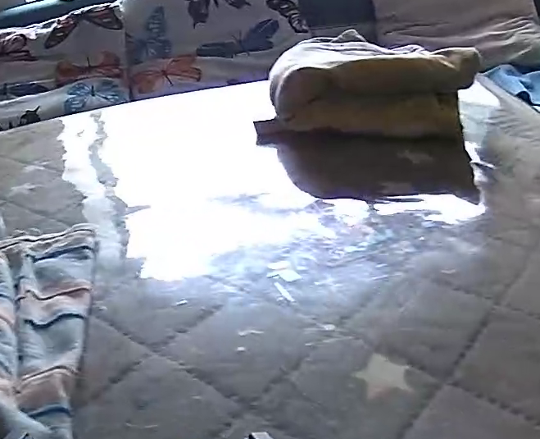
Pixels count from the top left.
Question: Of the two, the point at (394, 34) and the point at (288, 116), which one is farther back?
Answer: point at (394, 34)

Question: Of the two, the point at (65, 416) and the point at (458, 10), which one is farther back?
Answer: point at (458, 10)

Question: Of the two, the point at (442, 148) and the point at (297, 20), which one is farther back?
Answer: point at (297, 20)

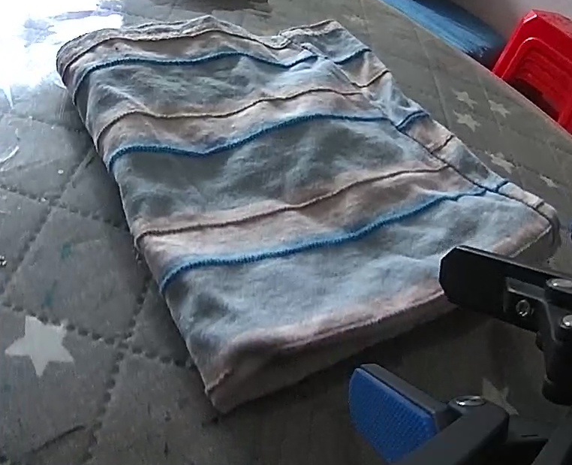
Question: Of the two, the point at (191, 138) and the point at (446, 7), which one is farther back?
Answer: point at (446, 7)

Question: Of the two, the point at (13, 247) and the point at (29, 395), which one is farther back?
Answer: point at (13, 247)

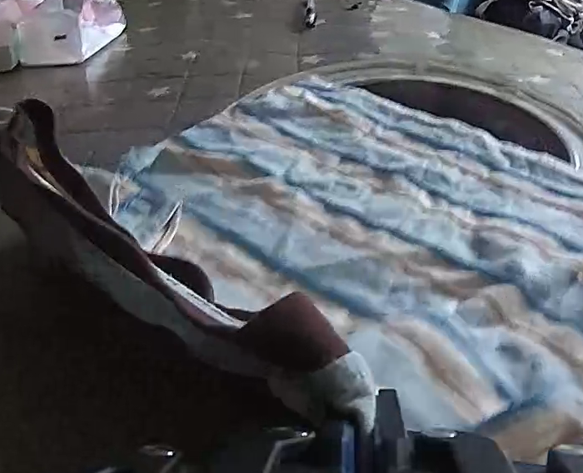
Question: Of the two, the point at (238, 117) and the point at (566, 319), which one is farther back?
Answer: point at (238, 117)

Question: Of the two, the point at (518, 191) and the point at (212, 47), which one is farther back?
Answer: point at (212, 47)

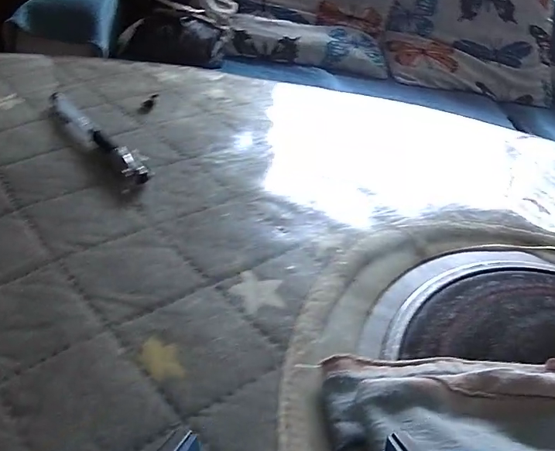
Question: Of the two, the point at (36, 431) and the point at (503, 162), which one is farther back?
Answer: point at (503, 162)

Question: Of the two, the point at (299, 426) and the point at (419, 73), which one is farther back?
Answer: point at (419, 73)

